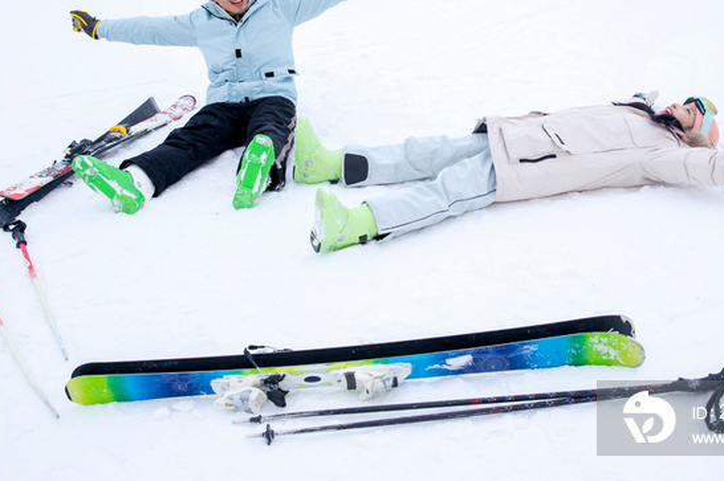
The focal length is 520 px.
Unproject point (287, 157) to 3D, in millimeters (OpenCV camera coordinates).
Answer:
(-477, -537, 3369)

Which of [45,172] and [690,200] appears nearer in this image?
[690,200]

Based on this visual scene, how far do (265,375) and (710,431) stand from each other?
155cm

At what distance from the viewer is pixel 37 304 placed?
2.55 meters

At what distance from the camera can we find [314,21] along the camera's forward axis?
5.81 m

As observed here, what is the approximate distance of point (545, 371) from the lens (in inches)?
78.9

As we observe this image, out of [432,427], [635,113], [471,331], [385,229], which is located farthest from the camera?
[635,113]

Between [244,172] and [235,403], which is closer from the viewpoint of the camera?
[235,403]

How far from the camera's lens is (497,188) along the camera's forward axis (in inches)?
110

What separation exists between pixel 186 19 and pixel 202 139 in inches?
35.1

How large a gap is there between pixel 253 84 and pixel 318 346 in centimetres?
212

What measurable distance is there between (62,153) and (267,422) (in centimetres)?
296

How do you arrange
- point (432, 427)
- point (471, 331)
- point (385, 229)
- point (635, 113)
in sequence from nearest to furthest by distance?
1. point (432, 427)
2. point (471, 331)
3. point (385, 229)
4. point (635, 113)

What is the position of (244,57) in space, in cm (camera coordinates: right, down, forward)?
(-79, -124, 356)

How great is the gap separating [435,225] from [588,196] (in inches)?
36.0

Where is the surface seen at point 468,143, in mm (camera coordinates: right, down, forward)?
(651, -589, 3136)

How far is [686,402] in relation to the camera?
182 centimetres

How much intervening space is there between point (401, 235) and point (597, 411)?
1.29 m

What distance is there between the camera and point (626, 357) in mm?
1930

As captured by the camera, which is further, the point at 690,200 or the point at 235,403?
the point at 690,200

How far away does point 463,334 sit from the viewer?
203 cm

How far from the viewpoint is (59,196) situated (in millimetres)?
3339

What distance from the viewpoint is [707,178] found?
272 cm
